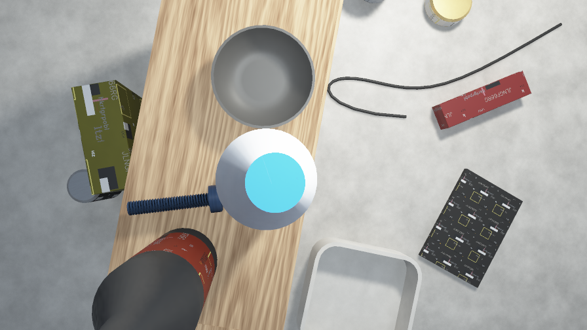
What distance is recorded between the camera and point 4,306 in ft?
2.701

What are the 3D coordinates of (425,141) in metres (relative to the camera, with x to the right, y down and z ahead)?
(0.261, -0.046, 0.903)

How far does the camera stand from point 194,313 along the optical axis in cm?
32.7

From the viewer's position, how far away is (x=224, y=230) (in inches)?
20.50

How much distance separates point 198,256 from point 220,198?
99mm

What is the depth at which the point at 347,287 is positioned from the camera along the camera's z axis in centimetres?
88.0

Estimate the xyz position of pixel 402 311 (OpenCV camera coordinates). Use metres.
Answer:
(0.208, 0.280, 0.868)

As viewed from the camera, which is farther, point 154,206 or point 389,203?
point 389,203

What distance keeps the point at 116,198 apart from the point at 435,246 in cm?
61.5

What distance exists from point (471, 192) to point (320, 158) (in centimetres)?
30.7

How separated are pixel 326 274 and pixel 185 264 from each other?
55.7cm

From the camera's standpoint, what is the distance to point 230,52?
510 mm

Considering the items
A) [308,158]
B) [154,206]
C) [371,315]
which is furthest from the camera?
[371,315]

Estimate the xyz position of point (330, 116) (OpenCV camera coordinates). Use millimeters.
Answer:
(72, -94, 886)

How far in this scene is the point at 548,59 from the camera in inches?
36.65

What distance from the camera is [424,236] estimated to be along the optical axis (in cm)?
90.0

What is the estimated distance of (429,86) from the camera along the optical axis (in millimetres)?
900

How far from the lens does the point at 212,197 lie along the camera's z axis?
0.490 meters

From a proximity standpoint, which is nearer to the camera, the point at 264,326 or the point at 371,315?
the point at 264,326

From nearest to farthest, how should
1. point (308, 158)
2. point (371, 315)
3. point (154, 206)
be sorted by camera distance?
point (308, 158) < point (154, 206) < point (371, 315)

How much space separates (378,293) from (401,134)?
1.025ft

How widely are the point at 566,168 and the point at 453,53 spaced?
33.2 centimetres

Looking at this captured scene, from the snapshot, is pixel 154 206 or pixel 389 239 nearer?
pixel 154 206
